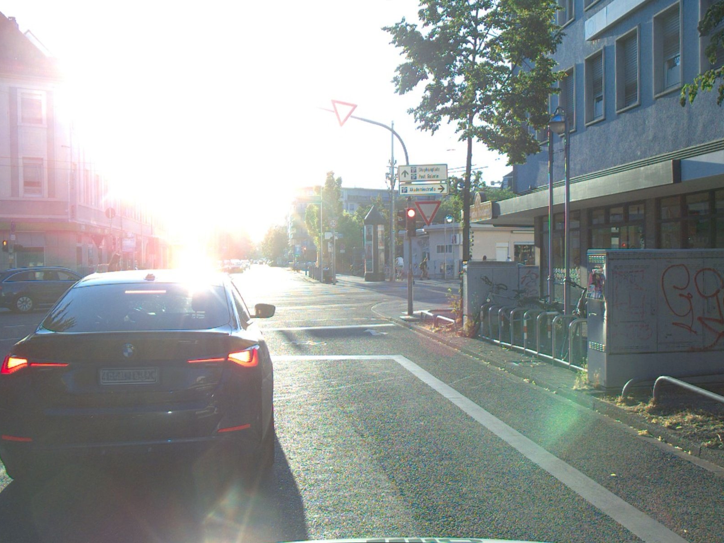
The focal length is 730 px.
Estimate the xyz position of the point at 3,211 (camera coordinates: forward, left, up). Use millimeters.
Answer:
(39475, 19056, 3056)

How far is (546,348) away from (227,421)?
898 centimetres

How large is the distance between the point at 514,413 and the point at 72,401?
4697 mm

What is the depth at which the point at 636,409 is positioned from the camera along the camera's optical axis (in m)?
7.49

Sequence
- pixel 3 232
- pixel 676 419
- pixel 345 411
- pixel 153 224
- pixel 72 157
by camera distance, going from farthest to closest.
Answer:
pixel 153 224
pixel 72 157
pixel 3 232
pixel 345 411
pixel 676 419

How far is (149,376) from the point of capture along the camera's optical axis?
15.2ft

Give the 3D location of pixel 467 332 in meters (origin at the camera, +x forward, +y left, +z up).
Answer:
(15.14, -2.20, -1.21)

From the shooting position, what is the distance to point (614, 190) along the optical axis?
599 inches

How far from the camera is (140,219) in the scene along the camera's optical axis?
64293mm

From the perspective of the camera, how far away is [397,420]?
727 cm

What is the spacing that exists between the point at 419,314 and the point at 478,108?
6.98m

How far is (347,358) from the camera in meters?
12.1

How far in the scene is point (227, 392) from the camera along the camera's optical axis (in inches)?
182

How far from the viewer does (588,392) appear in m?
8.56

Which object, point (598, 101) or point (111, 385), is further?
point (598, 101)

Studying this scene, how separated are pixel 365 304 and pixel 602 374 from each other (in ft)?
60.6

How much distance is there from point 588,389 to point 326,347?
6.05 metres

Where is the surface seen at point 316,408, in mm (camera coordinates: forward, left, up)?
(7861, 485, -1405)

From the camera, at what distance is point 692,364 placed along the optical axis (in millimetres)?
8891

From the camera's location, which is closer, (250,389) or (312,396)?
(250,389)

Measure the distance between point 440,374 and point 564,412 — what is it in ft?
9.20

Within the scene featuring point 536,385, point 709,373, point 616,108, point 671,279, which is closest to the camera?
point 709,373

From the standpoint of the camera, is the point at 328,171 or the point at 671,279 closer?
the point at 671,279
